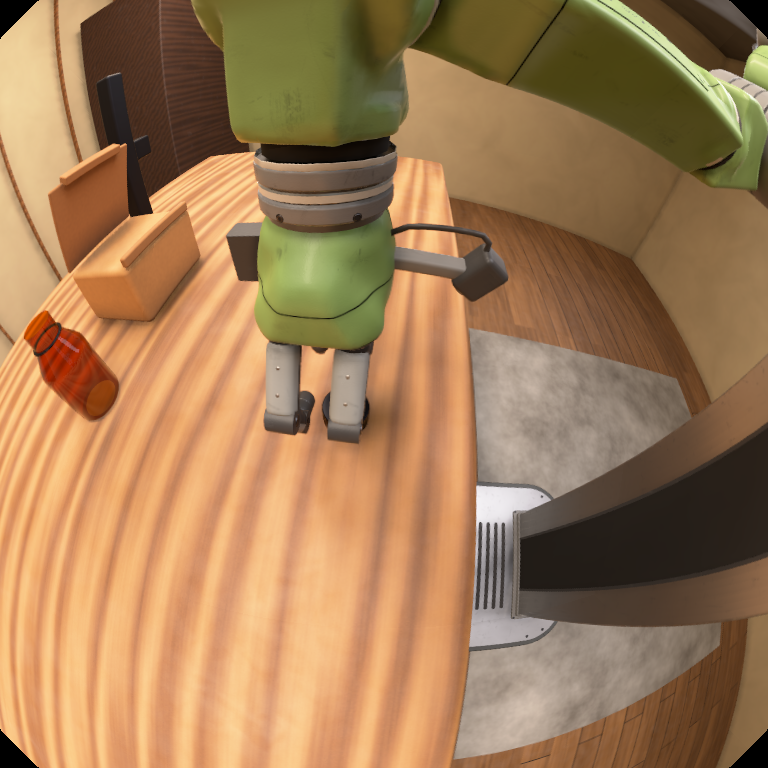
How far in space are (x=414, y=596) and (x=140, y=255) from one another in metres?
0.452

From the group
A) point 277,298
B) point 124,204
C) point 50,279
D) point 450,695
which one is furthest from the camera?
point 50,279

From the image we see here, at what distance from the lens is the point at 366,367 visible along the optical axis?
15.7cm

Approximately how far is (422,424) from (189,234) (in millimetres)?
411

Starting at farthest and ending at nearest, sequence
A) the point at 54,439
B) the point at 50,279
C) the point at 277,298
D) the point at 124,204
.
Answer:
the point at 50,279
the point at 124,204
the point at 54,439
the point at 277,298

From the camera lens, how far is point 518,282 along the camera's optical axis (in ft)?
5.709

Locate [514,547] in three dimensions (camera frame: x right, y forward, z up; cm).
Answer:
(33.6, 67.7, -42.1)

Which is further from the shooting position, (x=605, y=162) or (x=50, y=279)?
(x=605, y=162)

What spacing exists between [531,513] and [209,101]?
2.668 meters

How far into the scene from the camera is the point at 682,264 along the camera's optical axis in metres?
1.727

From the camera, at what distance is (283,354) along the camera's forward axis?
0.498 ft

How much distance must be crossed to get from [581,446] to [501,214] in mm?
2143

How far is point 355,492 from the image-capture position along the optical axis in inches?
9.68

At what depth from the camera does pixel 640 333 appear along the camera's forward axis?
5.536 ft

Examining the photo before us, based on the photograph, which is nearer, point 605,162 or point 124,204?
point 124,204

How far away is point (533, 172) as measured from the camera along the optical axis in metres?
2.034

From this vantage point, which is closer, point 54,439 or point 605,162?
point 54,439

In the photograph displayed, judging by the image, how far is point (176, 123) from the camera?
1034 millimetres

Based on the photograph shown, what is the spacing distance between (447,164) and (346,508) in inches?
109.40

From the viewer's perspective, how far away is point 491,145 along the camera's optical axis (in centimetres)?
191.8

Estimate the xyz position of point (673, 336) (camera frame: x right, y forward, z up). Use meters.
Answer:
(2.415, 1.778, 0.396)

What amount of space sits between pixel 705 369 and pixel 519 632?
253.1 cm

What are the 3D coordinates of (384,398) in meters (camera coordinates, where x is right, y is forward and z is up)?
(0.000, 0.299, -0.014)
